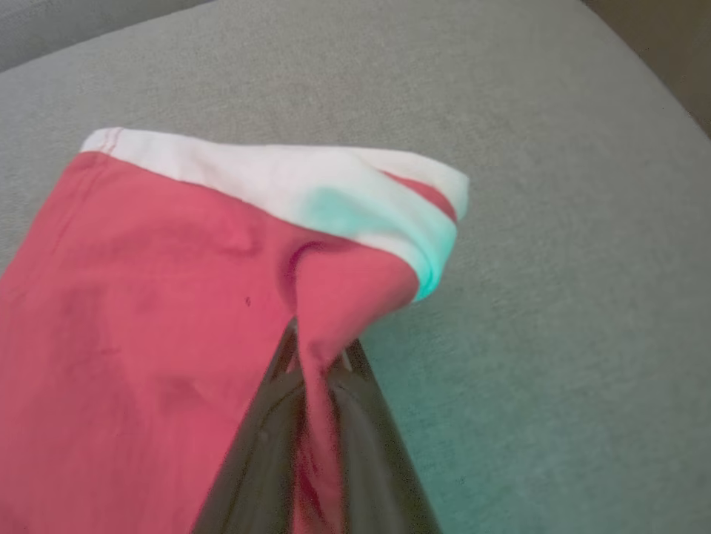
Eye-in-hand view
Roughly how far is the point at 109,81 from the point at 672,56 in the actual scene?

55.3 centimetres

Give me the range from the camera to the point at 492,49.

22.5 centimetres

Is the gap between the camera and the point at 435,412 smaller than 8 centimetres? Yes or no?

No

Calculate the distance from the point at 35,199 to the point at 435,412.

22.7 centimetres

Depth of the point at 672,56 from the viewer?

43.3 centimetres

i need the depth for the point at 109,81

22.5 centimetres

The point at 508,261 or the point at 663,33, which one's closer?

The point at 508,261

